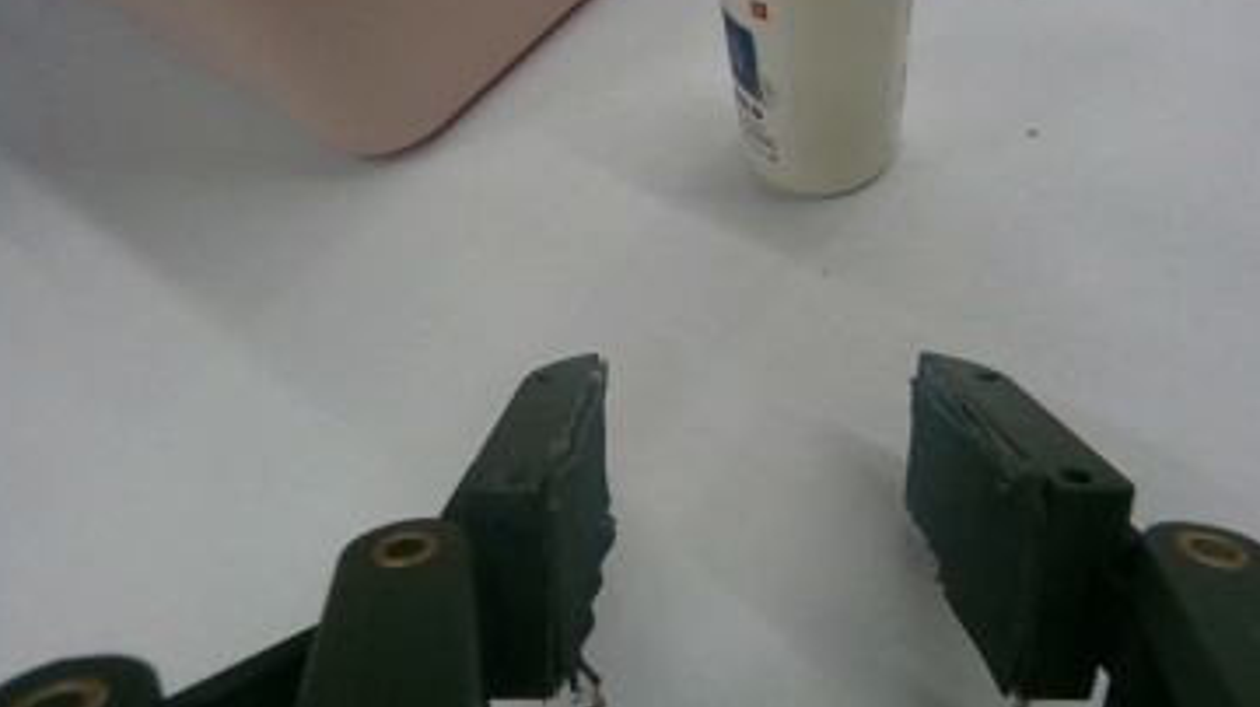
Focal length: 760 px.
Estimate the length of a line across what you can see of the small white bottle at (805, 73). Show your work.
Physical size ≈ 2.9 cm
Endpoints: (733, 73), (904, 73)
Apparent size = 904 − 733 = 171 px
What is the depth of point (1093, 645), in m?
0.071
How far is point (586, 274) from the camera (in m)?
0.151
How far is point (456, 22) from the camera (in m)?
0.160
